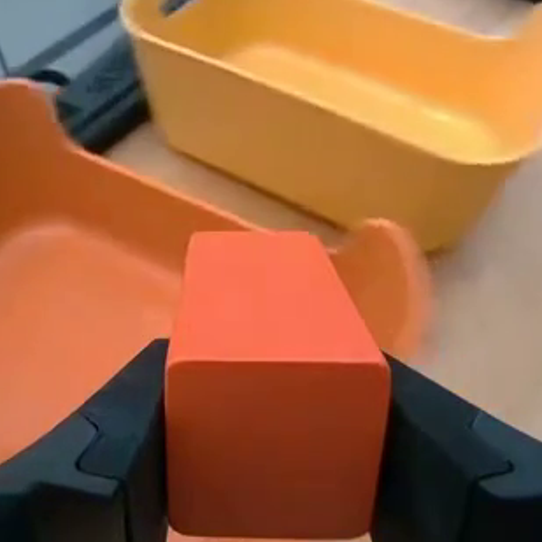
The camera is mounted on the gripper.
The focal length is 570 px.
Q: the depth at the red-orange block located at 276,369?
A: 7.4 cm
Q: How wide must the gripper open to fit around the red-orange block located at 276,369?
A: 3.0 cm
